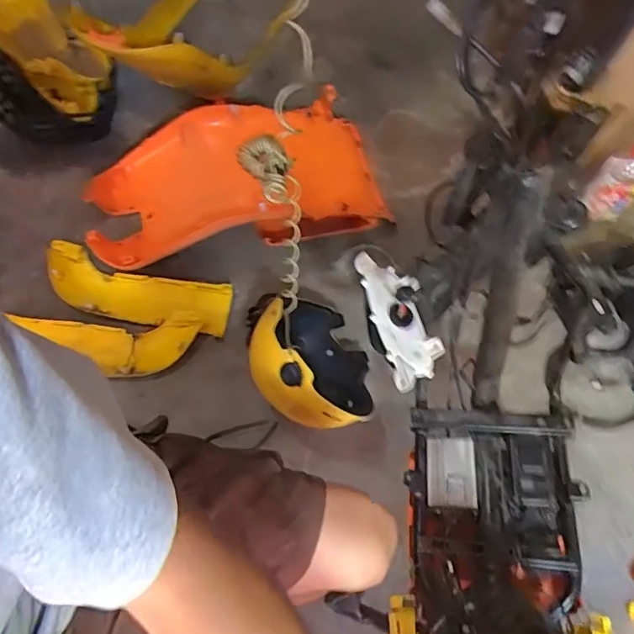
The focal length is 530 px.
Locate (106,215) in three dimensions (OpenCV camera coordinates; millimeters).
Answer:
(-434, -209, 1090)

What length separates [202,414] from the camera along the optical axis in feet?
3.176

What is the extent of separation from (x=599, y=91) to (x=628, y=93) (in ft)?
0.279

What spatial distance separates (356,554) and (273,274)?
657mm

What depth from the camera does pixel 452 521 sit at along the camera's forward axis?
28.62 inches

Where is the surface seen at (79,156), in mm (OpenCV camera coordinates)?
(-510, -344, 1137)

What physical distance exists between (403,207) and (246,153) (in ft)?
2.648

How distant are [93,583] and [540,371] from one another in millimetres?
981

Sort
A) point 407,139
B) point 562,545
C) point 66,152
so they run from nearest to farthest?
point 562,545 → point 66,152 → point 407,139

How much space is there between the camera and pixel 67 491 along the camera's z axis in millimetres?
245

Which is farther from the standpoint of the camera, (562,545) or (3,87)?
(3,87)

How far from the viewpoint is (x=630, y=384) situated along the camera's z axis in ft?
3.414

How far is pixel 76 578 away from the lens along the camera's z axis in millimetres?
252

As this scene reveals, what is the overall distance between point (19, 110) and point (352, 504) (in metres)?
1.039

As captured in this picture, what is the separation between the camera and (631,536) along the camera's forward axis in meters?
0.937

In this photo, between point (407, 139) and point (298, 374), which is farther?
point (407, 139)

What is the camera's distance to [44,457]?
0.781ft

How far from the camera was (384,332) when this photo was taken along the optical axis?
519mm

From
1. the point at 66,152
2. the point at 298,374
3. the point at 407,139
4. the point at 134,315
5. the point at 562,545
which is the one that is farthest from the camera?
the point at 407,139

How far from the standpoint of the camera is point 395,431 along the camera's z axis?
103.1cm

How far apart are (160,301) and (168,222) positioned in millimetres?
192

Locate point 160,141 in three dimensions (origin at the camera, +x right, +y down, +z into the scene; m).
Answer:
(-0.312, -0.349, 1.055)

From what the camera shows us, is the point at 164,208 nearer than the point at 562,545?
No
